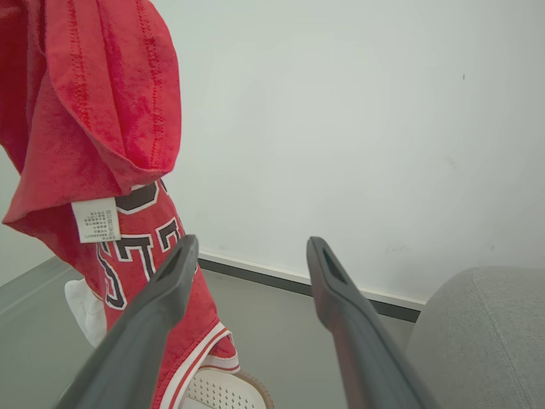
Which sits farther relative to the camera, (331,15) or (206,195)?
(206,195)

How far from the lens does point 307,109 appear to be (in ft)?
2.121

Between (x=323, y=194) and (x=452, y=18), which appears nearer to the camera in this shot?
(x=452, y=18)

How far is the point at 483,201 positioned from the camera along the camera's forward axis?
596 mm

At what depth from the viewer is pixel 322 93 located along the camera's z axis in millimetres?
627

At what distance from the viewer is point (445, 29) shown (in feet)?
1.717

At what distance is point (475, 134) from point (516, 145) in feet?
0.253

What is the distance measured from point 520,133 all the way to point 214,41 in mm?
666

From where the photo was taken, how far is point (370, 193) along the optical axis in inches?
26.27

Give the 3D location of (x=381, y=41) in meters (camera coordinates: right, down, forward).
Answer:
(0.210, -0.316, 0.561)

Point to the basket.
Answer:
(225, 392)

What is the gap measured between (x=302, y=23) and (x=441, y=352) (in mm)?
645

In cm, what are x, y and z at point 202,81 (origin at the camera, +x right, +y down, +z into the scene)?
(-17.7, -30.8, 70.3)

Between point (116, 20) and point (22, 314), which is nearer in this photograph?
point (116, 20)

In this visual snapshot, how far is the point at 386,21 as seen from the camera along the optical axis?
0.548 m

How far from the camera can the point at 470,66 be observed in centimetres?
52.8

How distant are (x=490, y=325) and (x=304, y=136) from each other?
49.9 centimetres

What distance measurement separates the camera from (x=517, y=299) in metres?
0.336
